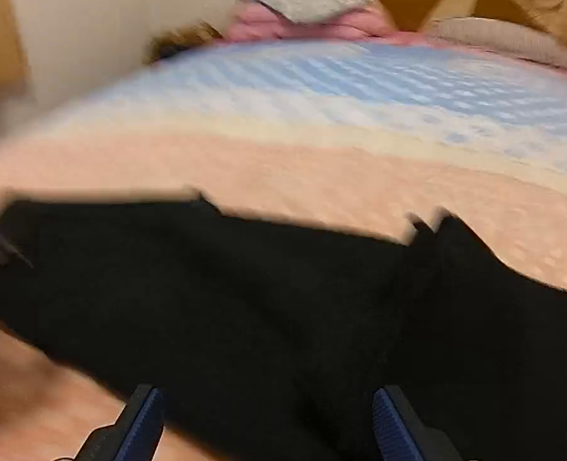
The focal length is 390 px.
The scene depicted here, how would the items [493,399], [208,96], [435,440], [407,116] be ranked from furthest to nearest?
[208,96] → [407,116] → [493,399] → [435,440]

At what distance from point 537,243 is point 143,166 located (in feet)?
1.34

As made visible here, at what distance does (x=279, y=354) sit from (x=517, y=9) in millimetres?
1756

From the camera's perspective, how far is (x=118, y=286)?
240mm

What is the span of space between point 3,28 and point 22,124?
475 mm

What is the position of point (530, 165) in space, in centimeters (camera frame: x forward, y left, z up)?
(38.1, -28.1, 8.5)

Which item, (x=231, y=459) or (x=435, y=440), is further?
(x=231, y=459)

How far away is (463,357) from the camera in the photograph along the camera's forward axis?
0.16 metres

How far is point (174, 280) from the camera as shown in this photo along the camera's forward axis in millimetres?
236

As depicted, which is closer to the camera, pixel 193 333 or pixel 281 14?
pixel 193 333

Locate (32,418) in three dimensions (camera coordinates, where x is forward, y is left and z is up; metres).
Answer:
(0.167, 0.141, -0.100)

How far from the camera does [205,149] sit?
1.499 feet

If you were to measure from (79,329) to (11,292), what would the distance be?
9.7 centimetres

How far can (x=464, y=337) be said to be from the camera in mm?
168

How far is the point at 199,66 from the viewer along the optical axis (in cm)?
101.7

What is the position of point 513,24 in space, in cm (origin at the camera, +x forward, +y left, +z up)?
(119.4, -89.9, 85.1)

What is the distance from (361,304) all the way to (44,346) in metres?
0.20

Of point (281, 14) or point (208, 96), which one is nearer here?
point (208, 96)

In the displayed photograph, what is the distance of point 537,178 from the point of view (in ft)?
1.16

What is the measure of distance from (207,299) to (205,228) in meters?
0.06

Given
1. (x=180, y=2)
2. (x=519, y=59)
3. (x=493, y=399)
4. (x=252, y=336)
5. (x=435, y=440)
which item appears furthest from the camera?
(x=180, y=2)

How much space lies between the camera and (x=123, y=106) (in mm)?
727

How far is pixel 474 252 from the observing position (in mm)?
211
